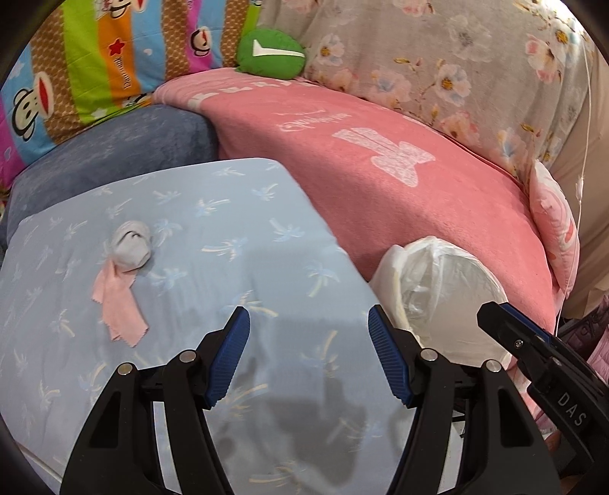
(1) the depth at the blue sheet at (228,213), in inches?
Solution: 12.6
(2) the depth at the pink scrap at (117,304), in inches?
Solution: 7.1
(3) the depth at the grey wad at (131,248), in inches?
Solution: 7.9
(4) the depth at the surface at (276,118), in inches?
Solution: 19.2
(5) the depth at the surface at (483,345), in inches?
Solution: 11.7
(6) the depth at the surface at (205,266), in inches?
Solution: 10.0
